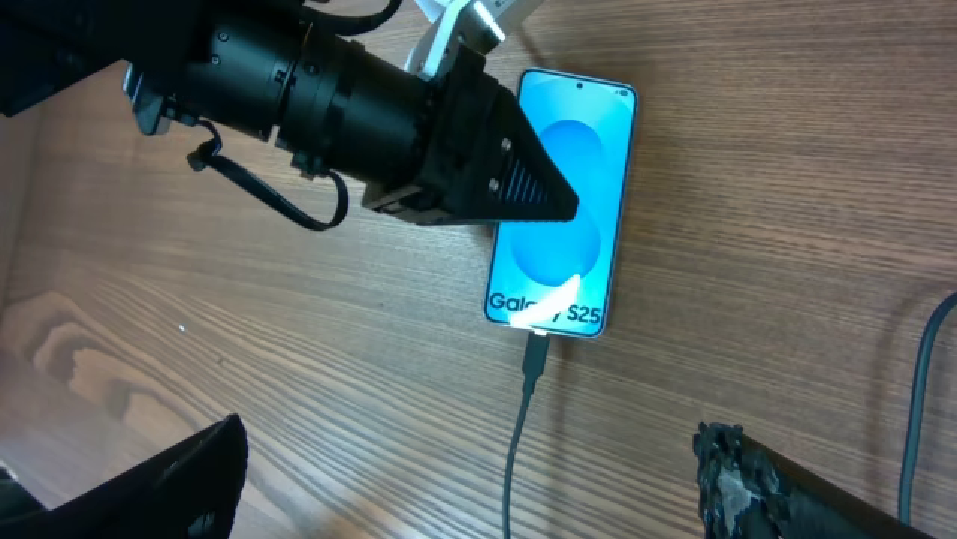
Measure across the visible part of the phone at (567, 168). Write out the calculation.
True size ≈ 14.9 cm
Opposite edges: (543, 329), (582, 76)
Size in pixels = sqrt((582 - 543)^2 + (329 - 76)^2) = 256 px
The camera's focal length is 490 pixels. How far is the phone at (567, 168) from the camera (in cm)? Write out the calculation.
Distance from the camera = focal length * true size / size in pixels = 490 * 14.9 / 256 = 28.5 cm
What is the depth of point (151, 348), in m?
0.489
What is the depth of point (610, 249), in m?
0.276
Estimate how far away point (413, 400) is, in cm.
33.7
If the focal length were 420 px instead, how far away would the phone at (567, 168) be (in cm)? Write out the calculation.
Distance from the camera = focal length * true size / size in pixels = 420 * 14.9 / 256 = 24.4 cm
